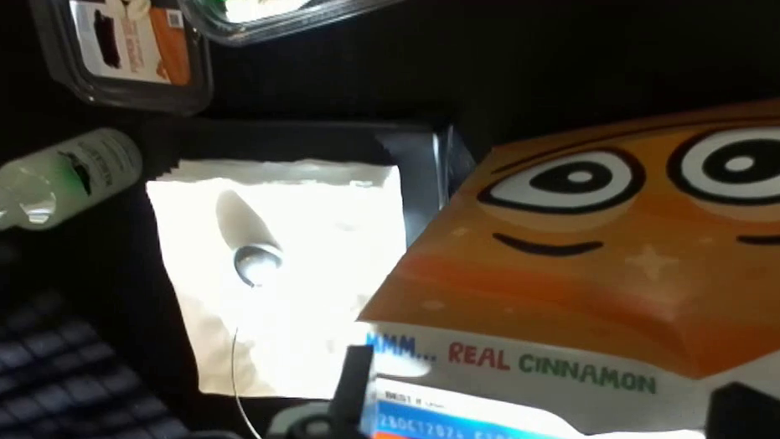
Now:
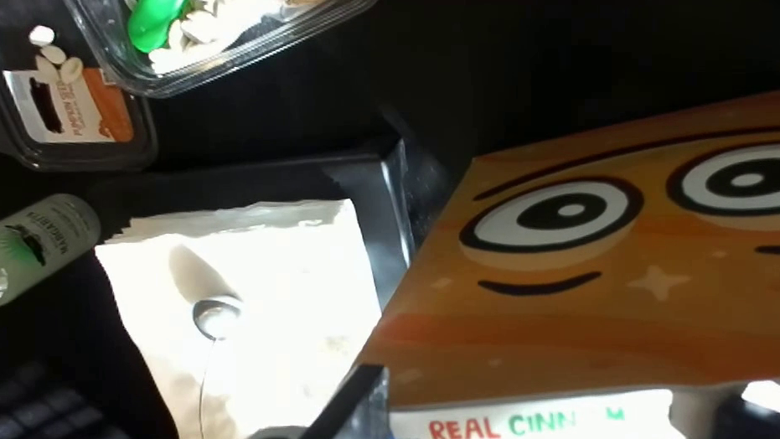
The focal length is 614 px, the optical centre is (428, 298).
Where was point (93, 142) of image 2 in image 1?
[148, 81]
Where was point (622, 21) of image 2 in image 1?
[678, 29]
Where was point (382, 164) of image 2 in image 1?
[433, 136]
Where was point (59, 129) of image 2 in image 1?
[116, 64]
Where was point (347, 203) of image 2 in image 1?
[394, 169]
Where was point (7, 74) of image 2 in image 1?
[73, 3]
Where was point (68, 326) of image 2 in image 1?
[93, 260]
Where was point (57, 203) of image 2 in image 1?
[105, 136]
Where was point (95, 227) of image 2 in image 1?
[138, 165]
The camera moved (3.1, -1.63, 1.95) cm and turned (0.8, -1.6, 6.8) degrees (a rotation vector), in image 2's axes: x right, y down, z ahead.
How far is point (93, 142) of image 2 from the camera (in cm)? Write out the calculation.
Same point in image 1: (148, 81)
Lens distortion: small
Without the rotation = (148, 81) rotated by (-0.8, 1.6, -6.8) degrees = (147, 126)
Shift in x = 147 - 93 = 54 px
Pixels from centre = 147 - 428 = -281 px
Depth = (focal length * move right - pixels from centre * move ahead) / shift = (614 * 3.1 - (-281) * 1.95) / 54 = (1903.4 - (-547.95)) / 54 = 2451.35 / 54 = 45.4 cm
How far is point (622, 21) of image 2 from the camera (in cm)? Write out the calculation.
Same point in image 1: (678, 29)
Lens distortion: small
Without the rotation = (678, 29) rotated by (-0.8, 1.6, -6.8) degrees = (663, 7)
Shift in x = 663 - 622 = 41 px
Pixels from centre = 663 - 428 = 235 px
Depth = (focal length * move right - pixels from centre * move ahead) / shift = (614 * 3.1 - 235 * 1.95) / 41 = (1903.4 - 458.25) / 41 = 1445.15 / 41 = 35.2 cm
